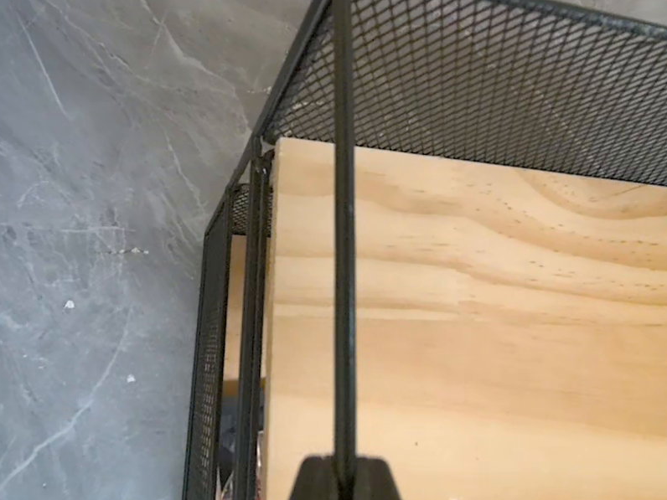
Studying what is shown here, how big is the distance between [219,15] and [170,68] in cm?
5.0

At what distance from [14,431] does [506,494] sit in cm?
24.0

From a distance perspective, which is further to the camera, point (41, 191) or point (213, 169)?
point (213, 169)

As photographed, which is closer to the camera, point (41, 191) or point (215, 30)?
point (41, 191)

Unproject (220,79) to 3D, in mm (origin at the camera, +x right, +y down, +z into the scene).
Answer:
(-74, -106, 358)

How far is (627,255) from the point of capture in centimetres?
23.2

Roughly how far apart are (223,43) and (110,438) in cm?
23.1

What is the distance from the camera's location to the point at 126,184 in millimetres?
331

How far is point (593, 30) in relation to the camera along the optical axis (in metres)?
0.15

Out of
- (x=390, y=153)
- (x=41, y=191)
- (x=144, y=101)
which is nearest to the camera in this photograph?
(x=390, y=153)

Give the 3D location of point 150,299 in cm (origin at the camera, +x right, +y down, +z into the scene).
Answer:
(-10.4, 2.4, 32.6)

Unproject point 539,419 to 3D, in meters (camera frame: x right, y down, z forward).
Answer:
(0.072, 0.054, 0.206)

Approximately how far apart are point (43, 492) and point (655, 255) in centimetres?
30.6

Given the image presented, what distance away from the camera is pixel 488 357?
0.669 ft

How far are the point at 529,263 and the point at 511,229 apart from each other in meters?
0.01

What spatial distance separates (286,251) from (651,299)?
15.2 centimetres

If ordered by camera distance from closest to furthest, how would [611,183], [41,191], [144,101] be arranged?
[611,183] → [41,191] → [144,101]

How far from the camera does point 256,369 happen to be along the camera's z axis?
0.621 ft

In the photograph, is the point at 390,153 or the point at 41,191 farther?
the point at 41,191

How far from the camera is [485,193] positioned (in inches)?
8.48

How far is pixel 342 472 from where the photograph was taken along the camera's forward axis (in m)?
0.09

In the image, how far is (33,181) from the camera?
0.32 meters

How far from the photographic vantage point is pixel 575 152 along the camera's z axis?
0.708ft
